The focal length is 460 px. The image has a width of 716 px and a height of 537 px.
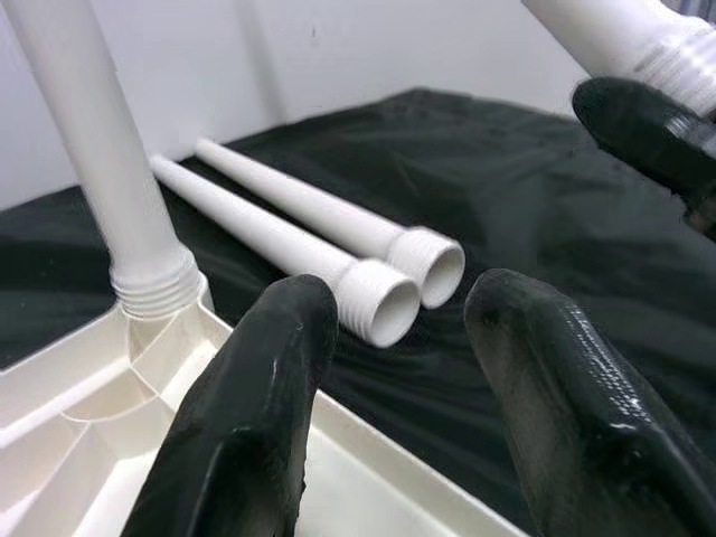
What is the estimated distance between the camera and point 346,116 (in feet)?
2.197

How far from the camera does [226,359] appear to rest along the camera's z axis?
0.220 feet

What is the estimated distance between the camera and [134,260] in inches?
9.07

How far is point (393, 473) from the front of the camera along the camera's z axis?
0.181 meters

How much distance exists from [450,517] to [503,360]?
0.382 ft

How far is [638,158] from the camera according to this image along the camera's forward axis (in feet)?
0.610

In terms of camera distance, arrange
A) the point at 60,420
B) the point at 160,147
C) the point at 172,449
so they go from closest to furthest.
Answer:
the point at 172,449, the point at 60,420, the point at 160,147

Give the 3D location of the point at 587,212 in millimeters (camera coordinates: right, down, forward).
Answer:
(189, -43, 379)

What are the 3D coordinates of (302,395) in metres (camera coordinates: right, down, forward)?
(-0.009, 0.020, 0.068)

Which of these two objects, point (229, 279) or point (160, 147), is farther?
point (160, 147)

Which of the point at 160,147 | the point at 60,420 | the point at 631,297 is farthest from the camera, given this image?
the point at 160,147

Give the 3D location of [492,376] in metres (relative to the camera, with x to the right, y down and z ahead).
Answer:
(0.025, 0.022, 0.088)

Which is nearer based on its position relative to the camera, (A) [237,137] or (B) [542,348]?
(B) [542,348]

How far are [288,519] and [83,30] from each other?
205mm

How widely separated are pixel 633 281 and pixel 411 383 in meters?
0.172

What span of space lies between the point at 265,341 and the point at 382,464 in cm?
13.6

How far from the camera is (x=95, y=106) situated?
0.640 feet

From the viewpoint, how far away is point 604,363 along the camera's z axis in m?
0.062

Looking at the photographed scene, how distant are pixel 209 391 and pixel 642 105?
196mm

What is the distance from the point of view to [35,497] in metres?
0.187

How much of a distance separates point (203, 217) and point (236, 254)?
8.2 cm

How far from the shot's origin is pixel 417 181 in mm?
441

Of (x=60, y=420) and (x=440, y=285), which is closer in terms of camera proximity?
(x=60, y=420)
